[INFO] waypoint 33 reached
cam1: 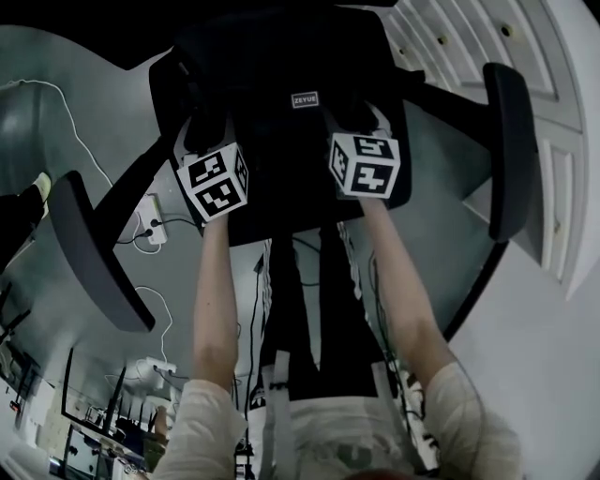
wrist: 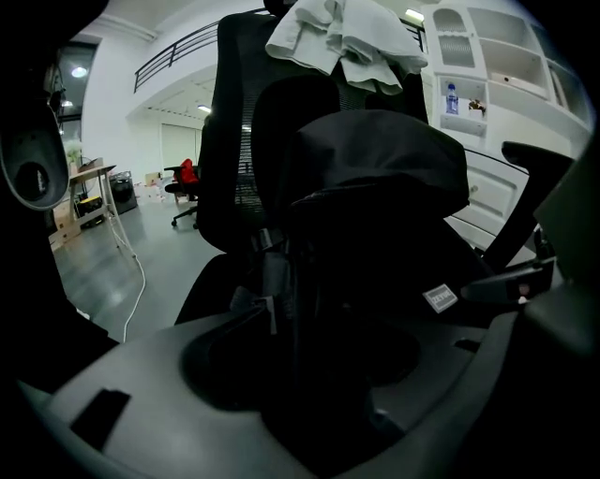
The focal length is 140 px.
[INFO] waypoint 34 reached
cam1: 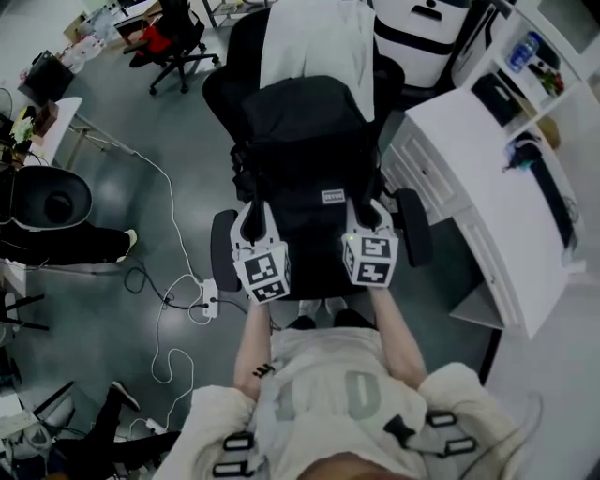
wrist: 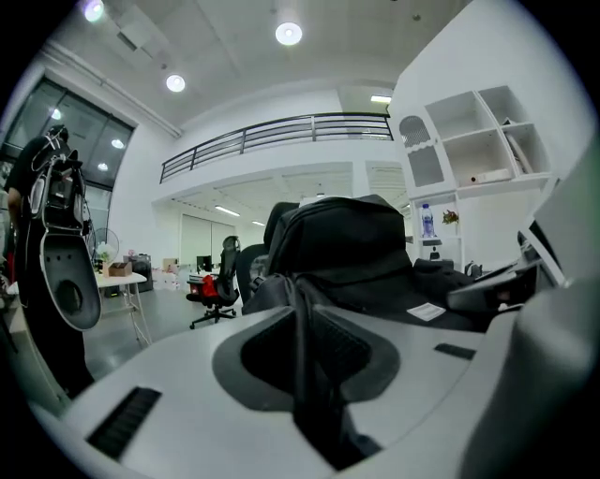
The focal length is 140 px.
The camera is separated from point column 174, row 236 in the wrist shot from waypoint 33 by 1117mm.
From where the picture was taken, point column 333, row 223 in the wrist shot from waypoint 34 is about 177mm away.
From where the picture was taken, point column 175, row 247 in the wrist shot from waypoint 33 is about 956mm away.
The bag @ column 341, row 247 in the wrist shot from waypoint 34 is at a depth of 181mm.
